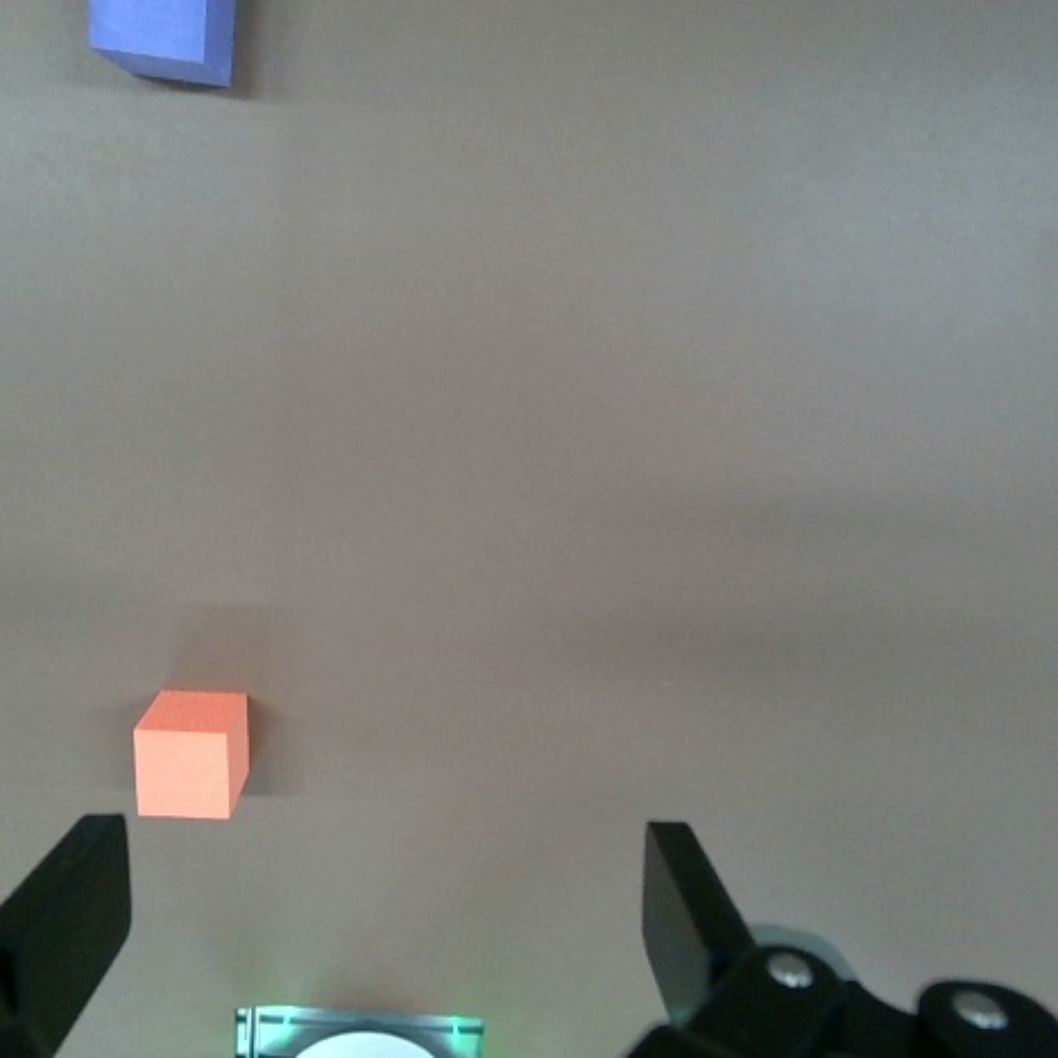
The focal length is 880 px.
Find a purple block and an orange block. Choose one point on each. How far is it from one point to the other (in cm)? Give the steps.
Purple block: pixel (164, 21), depth: about 44.8 cm
Orange block: pixel (191, 755), depth: about 56.0 cm
Gap in the image plane: about 40.8 cm
Depth gap = 56.0 - 44.8 = 11.2 cm
Distance = sqrt(gap in the image plane^2 + depth gap^2) = sqrt(40.8^2 + 11.2^2) = 42.3 cm
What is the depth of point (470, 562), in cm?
58.8
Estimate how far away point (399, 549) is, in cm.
58.4
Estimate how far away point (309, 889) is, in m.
0.653
